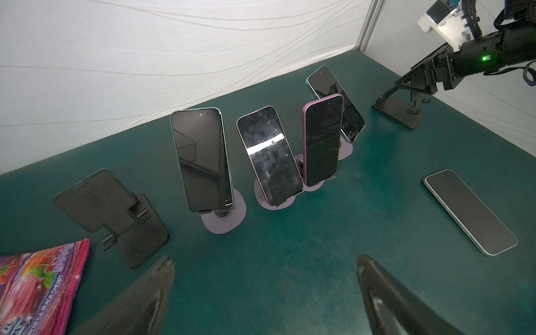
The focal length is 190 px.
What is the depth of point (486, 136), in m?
0.460
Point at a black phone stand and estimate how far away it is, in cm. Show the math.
Pixel: (99, 204)
Opposite edges: (79, 182), (156, 250)
Apparent size = √((156 - 79)² + (250 - 182)²) = 103 px
Actual size ≈ 14.7 cm
Distance = focal length · actual size / apparent size = 190 · 14.7 / 103 = 27.1 cm
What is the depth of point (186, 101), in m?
0.525
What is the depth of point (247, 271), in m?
0.304
